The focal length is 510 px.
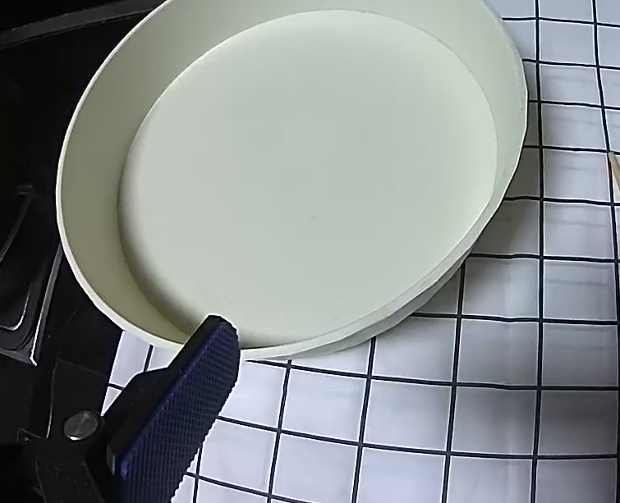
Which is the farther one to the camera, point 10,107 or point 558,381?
point 10,107

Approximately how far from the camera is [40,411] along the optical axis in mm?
335

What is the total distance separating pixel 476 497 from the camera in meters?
0.236

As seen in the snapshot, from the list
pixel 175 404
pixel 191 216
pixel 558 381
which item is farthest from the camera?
pixel 191 216

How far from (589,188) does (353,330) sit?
189 mm

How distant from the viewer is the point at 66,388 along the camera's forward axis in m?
0.336

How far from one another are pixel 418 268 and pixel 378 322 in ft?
0.222

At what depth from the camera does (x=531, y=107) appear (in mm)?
315

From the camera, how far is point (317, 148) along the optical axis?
319 mm

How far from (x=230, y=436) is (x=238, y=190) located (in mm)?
152

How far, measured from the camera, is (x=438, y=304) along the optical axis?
28.3 centimetres

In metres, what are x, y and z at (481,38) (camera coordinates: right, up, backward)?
(0.102, 0.131, -0.276)

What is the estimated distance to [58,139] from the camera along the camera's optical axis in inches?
17.20

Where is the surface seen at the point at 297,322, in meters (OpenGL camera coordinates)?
(-0.008, -0.039, -0.278)

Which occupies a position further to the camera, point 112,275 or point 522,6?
point 522,6

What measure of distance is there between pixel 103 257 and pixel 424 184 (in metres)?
0.206

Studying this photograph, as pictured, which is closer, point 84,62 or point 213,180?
point 213,180

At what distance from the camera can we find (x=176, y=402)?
3.58 inches

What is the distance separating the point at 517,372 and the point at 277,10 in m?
0.316

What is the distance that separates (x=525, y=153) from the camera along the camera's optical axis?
303mm

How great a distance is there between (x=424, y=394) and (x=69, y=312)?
26.7 centimetres

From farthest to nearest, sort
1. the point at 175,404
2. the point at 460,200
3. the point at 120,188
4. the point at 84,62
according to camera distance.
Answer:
the point at 84,62, the point at 120,188, the point at 460,200, the point at 175,404

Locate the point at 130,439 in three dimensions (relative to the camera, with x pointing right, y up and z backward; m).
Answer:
(-0.032, -0.032, -0.078)
